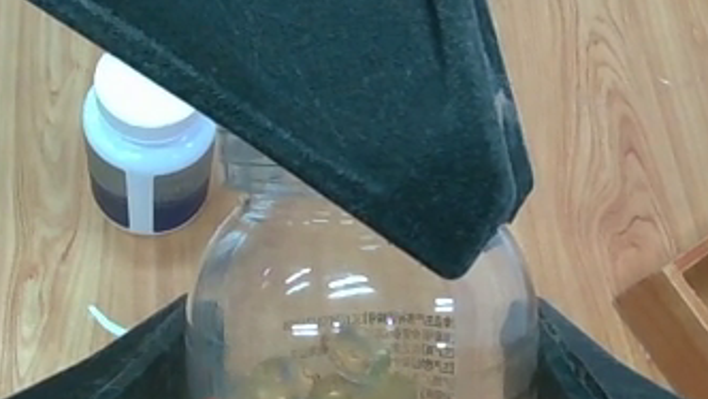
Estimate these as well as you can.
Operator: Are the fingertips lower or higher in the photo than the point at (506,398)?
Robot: Higher
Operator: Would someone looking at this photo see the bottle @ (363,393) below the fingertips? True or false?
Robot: True
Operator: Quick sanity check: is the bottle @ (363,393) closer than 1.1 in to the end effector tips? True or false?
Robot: False
